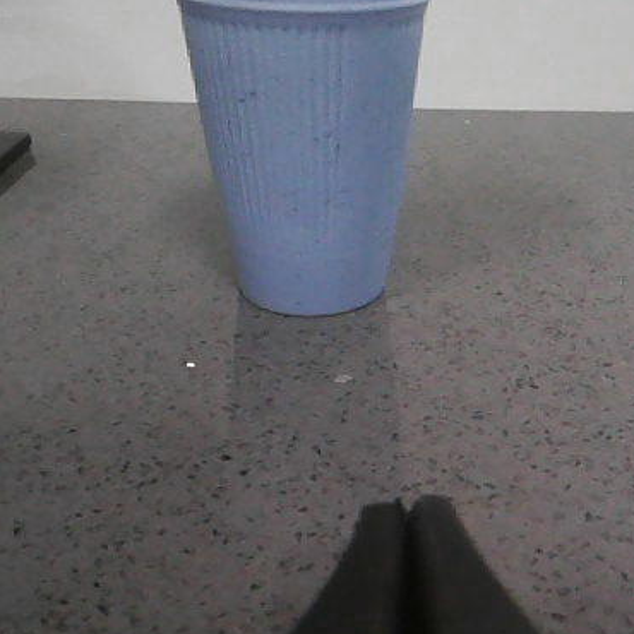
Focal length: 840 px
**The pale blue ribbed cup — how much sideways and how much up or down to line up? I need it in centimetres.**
3.4 centimetres to the left; 6.0 centimetres up.

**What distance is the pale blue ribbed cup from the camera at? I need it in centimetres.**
24.7 centimetres.

